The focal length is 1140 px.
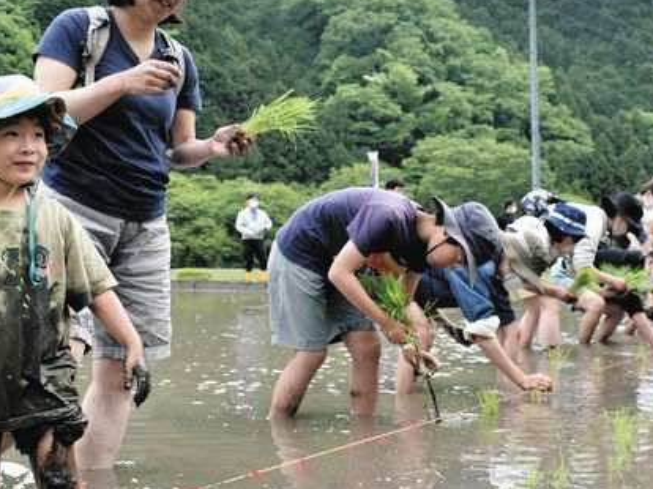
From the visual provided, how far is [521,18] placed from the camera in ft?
199

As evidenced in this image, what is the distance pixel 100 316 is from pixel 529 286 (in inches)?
170

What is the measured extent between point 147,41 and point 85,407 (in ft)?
4.48

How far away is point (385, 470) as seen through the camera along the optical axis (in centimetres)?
435

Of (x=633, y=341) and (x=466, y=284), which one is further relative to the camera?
(x=633, y=341)

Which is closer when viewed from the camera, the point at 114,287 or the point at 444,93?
the point at 114,287

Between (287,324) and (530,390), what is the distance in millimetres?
1530

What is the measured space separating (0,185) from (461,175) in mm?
35123

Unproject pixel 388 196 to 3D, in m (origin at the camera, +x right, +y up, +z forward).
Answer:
(0.29, 0.23, 5.35)

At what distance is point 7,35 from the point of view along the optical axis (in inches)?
1491

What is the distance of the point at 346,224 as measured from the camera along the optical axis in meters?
5.56

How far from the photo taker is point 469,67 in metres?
49.0

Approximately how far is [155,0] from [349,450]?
78.9 inches

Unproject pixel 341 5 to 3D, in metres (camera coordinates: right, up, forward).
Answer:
(0.70, 11.10, 52.59)

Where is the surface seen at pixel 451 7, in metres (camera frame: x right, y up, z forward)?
(6.20, 11.74, 55.88)

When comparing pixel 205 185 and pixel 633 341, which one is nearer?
pixel 633 341

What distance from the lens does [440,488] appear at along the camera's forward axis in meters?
4.08

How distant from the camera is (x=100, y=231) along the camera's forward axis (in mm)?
4066

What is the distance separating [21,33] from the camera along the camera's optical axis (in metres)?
37.9

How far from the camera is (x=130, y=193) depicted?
13.6ft

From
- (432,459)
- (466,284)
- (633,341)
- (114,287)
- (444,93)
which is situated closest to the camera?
(114,287)

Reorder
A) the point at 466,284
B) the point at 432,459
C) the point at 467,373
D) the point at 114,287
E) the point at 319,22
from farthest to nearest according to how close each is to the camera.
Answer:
1. the point at 319,22
2. the point at 467,373
3. the point at 466,284
4. the point at 432,459
5. the point at 114,287

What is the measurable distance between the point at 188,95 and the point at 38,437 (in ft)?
5.57
